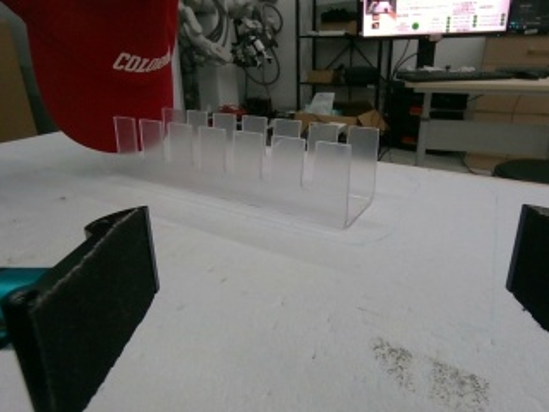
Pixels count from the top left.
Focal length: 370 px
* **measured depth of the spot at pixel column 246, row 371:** 0.17 meters
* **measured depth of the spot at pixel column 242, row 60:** 3.09 meters
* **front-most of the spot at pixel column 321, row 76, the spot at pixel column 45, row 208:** The spot at pixel column 45, row 208
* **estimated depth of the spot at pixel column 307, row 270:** 0.24 meters
